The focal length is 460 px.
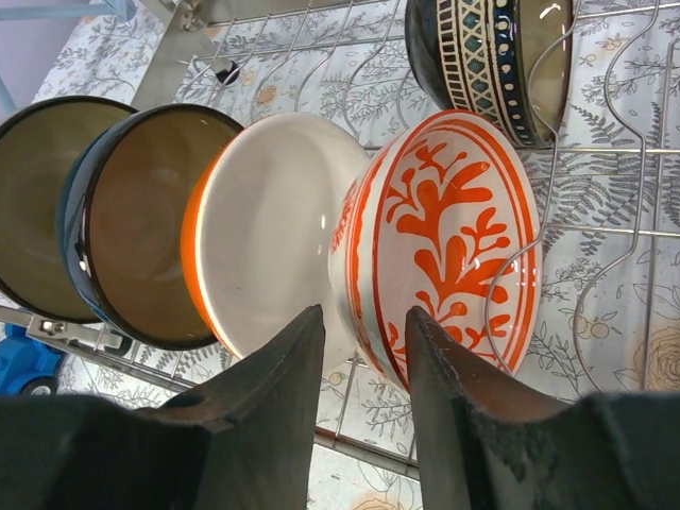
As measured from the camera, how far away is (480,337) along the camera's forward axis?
206 millimetres

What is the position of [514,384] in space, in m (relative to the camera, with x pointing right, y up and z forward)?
(0.032, -0.024, 0.083)

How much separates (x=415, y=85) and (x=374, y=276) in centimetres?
24.3

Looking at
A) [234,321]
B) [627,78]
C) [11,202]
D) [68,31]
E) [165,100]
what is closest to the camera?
[234,321]

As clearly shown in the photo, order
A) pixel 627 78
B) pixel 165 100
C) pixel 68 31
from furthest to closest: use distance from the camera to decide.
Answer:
pixel 68 31 → pixel 165 100 → pixel 627 78

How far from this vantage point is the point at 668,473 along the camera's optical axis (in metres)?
0.029

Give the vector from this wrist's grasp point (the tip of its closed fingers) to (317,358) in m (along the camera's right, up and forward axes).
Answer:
(-0.014, -0.009, -0.020)

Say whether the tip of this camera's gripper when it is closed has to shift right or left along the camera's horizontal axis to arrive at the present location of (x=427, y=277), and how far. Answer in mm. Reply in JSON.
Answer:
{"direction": "right", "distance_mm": 34}

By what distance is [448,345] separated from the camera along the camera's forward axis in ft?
0.343

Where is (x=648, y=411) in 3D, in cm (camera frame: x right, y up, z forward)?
(2.2, -1.1, 3.1)

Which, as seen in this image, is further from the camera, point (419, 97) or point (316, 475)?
point (419, 97)

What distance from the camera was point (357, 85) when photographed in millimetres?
362

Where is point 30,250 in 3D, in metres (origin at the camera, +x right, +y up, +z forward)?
(-0.162, 0.002, 0.248)

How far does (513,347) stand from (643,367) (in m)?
0.069

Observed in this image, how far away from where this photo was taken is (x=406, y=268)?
0.212 meters

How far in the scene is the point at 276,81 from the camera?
409mm

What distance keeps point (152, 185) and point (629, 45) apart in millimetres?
295

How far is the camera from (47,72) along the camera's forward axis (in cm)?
63.2

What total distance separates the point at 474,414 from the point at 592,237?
0.216 m

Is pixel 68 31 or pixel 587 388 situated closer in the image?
pixel 587 388

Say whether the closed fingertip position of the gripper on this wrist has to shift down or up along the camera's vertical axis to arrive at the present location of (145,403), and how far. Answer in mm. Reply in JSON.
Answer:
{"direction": "down", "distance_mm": 88}

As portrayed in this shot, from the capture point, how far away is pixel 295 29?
42.5 cm

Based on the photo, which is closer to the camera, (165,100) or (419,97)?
(419,97)

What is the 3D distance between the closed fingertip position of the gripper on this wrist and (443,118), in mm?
75

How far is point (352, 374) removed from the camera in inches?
10.73

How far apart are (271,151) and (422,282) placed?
9.1cm

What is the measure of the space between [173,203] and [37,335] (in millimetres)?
133
